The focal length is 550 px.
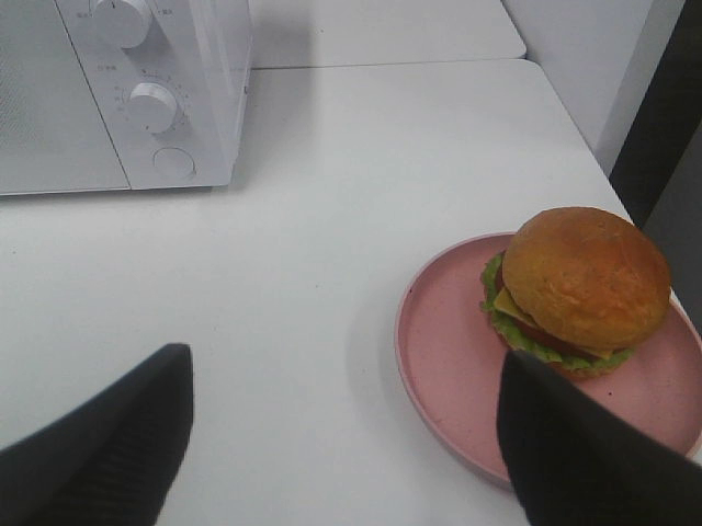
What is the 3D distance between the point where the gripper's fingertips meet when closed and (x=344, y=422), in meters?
0.266

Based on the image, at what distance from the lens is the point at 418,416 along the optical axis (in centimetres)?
37.2

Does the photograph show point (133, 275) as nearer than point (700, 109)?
Yes

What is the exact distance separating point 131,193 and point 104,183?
3.8 cm

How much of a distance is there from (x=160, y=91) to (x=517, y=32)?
502 mm

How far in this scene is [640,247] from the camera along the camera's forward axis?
349 millimetres

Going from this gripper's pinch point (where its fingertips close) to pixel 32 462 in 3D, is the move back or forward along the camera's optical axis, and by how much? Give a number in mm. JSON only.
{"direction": "back", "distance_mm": 48}

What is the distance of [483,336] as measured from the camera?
0.413 metres

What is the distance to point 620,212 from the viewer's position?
0.501 m

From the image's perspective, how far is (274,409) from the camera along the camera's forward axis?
0.378 m

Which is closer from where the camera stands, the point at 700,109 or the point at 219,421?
the point at 219,421

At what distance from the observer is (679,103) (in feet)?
3.546

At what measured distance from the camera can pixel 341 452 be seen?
0.357 m

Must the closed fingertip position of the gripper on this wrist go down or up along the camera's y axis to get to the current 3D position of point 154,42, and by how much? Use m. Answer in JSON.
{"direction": "up", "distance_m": 0.177}

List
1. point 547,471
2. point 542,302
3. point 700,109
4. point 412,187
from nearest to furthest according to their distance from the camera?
1. point 547,471
2. point 542,302
3. point 412,187
4. point 700,109

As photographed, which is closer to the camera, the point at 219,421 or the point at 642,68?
the point at 219,421

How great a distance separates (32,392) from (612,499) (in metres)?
0.414

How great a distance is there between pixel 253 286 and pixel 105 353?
0.391 ft

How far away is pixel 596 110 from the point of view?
0.555 metres

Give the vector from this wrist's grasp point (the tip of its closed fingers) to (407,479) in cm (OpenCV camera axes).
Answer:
(3.5, 11.6, 22.5)

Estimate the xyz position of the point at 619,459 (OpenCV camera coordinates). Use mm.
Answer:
(37, 30, 77)

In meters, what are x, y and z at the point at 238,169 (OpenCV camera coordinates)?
(-0.113, -0.075, 0.555)

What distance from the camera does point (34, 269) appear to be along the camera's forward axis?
0.470 meters

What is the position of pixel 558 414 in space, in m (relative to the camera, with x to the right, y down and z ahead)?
(0.035, 0.029, 0.093)

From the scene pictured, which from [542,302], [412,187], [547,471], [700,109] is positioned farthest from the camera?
[700,109]

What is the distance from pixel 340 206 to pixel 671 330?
283mm
